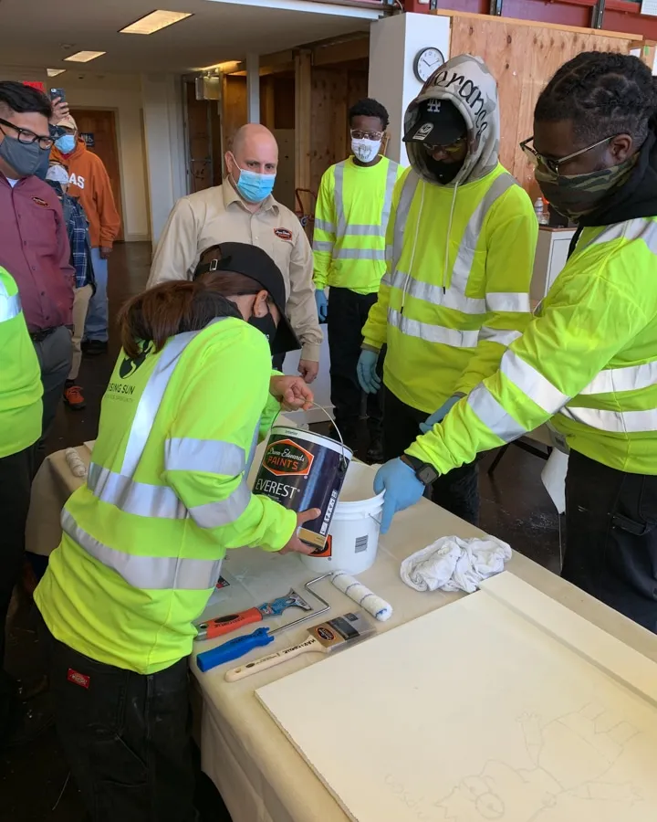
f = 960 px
* **the blue-handled tool located at (x=254, y=637) to the paint can located at (x=304, y=477) straight line:** 0.29 m.
* **line length the paint brush located at (x=313, y=644) to the orange-handled scraper located at (x=251, y=616):** 0.14 m.
* **distance from camera to the paint brush located at (x=313, y=644):** 1.67 m.
* **the white rag located at (x=454, y=563) depth value:** 1.84 m.
